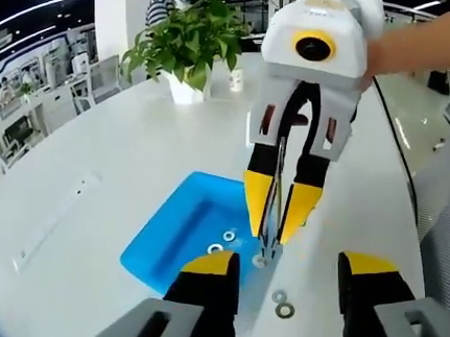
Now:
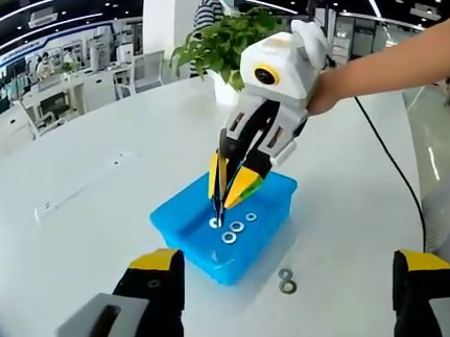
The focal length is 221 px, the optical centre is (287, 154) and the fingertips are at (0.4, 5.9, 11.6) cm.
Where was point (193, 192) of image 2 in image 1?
[163, 218]
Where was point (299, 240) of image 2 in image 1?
[286, 255]
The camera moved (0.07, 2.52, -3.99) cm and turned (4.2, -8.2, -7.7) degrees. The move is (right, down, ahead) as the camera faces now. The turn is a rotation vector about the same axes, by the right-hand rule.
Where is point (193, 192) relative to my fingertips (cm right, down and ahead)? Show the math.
Same point in image 1: (163, 218)
Lens distortion: too large to triangulate
Estimated depth ≈ 28.0 cm
Right of the camera ≈ -12.8 cm
Down from the camera ≈ 5.2 cm
From the fingertips = (right, down, depth) - fingertips = (-12.8, 5.2, 28.0) - (0.4, 5.9, 11.6) = (-13.2, -0.7, 16.4) cm
Would the fingertips close on that exact spot? no
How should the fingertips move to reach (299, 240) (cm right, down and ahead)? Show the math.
Same point in image 1: (286, 255)
Lens distortion: small
With the camera's turn undone = (286, 255) rotated by (-4.2, 8.2, 7.7) degrees = (303, 277)
Parallax in y = 277 - 240 = 37 px
Pixels from centre = 277 - 154 = 123 px
Depth = (focal length × move down - pixels from centre × move ahead) / parallax = (221 × 2.52 - 123 × (-3.99)) / 37 = (556.92 - (-490.77)) / 37 = 1047.69 / 37 = 28.3 cm
Right of the camera ≈ 1.6 cm
Down from the camera ≈ 11.7 cm
From the fingertips = (right, down, depth) - fingertips = (1.6, 11.7, 28.3) - (0.4, 5.9, 11.6) = (1.2, 5.8, 16.7) cm
Would the fingertips close on that exact spot? no
